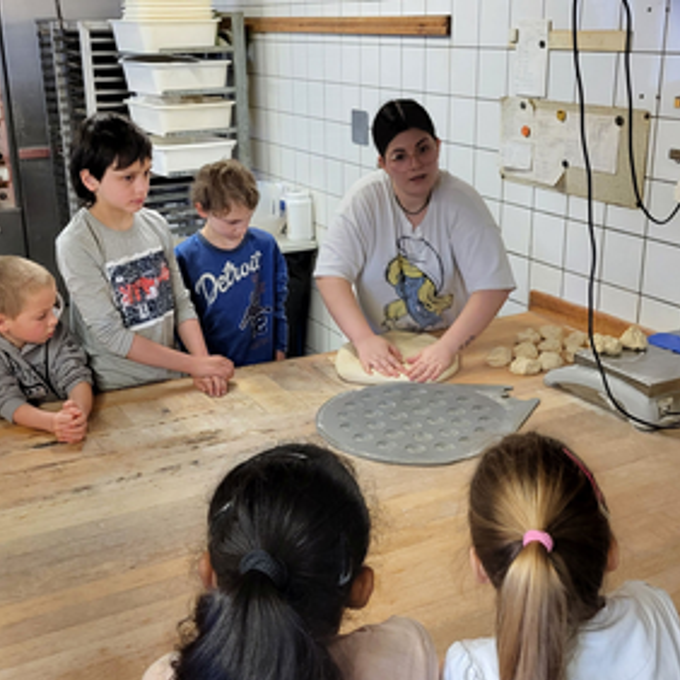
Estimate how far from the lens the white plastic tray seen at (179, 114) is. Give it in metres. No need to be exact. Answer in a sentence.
Seen from the camera, the white plastic tray seen at (179, 114) lies at a depth of 4.1 metres.

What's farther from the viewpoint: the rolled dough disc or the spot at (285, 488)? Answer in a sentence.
Seen from the camera, of the rolled dough disc and the spot at (285, 488) the further one is the rolled dough disc.

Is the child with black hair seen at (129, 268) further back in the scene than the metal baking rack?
No

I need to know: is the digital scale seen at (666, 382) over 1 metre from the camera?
Yes

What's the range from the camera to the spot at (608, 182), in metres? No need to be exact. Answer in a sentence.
Measured from the camera, the spot at (608, 182) is 2.9 metres away.

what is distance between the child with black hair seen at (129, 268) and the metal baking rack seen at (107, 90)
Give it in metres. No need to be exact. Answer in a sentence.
Measured in 3D, the distance from the child with black hair seen at (129, 268) to the metal baking rack seen at (107, 90) is 1.8 metres.

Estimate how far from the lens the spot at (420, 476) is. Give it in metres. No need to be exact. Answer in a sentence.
The depth at the spot at (420, 476) is 2.3 metres.

